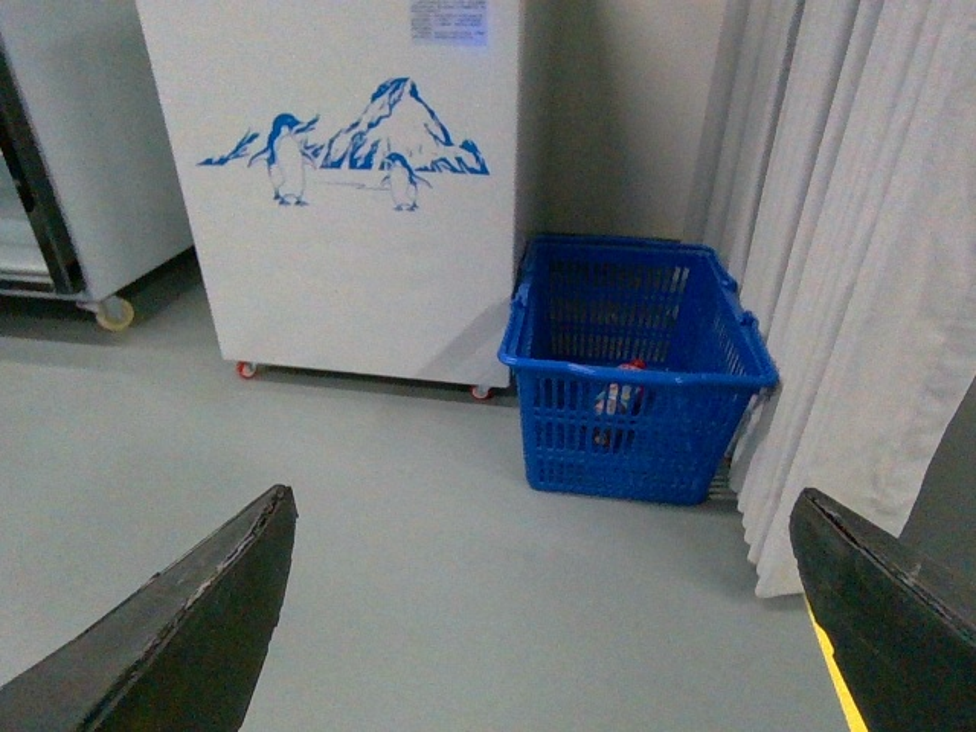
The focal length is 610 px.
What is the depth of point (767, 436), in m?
0.75
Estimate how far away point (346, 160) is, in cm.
83.9
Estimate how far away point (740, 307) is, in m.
0.85
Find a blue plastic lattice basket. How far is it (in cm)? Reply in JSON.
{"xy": [581, 438], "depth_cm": 84.5}
